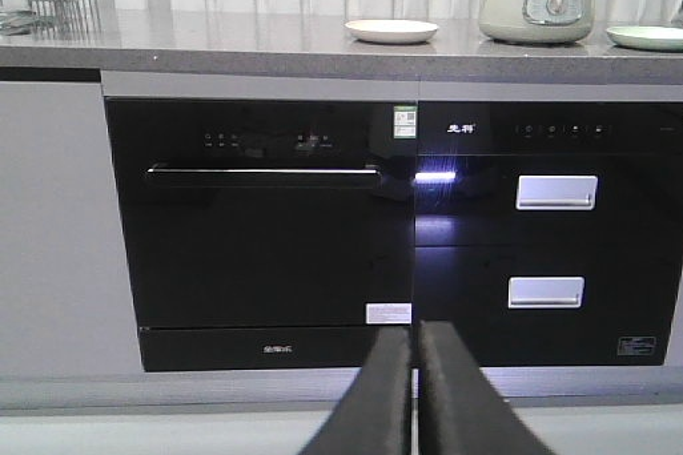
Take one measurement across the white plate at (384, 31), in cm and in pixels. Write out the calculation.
Actual span: about 18.0 cm
Opposite edges: (346, 30), (435, 33)
Apparent span = sqrt((435 - 346)^2 + (33 - 30)^2) = 89 px
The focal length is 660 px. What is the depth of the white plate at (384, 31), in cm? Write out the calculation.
Depth = focal length * actual span / apparent span = 660 * 18.0 / 89 = 133.5 cm
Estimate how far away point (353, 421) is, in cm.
8.5
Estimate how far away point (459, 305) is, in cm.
145.2
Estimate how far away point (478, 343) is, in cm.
149.5
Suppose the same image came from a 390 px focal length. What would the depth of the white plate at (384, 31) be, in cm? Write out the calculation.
Depth = focal length * actual span / apparent span = 390 * 18.0 / 89 = 78.9 cm
